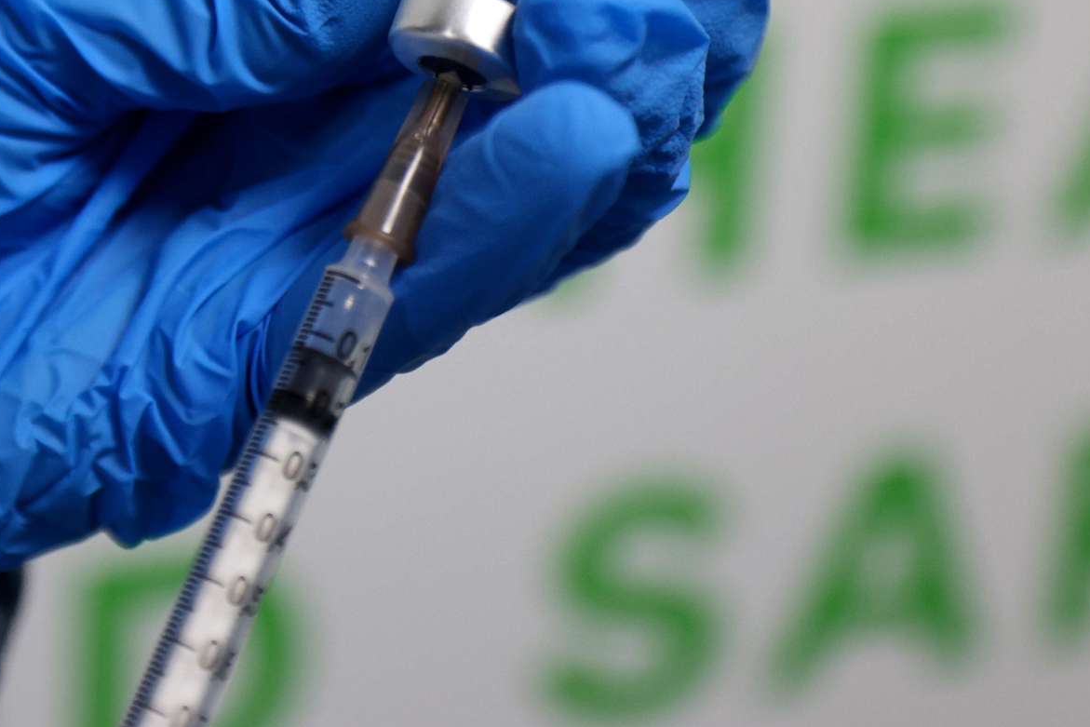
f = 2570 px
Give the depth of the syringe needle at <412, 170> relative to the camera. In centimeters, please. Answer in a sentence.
The depth of the syringe needle at <412, 170> is 23.6 cm.

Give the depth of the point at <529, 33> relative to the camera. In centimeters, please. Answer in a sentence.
The depth of the point at <529, 33> is 22.9 cm.

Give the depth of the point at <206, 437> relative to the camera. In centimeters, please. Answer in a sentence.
The depth of the point at <206, 437> is 25.2 cm.

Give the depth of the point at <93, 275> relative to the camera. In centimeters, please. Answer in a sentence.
The depth of the point at <93, 275> is 26.7 cm.

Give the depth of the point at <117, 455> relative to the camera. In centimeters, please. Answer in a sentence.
The depth of the point at <117, 455> is 25.5 cm.

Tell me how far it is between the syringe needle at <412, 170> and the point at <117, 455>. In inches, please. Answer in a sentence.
Measured point to point, the syringe needle at <412, 170> and the point at <117, 455> are 1.8 in apart.

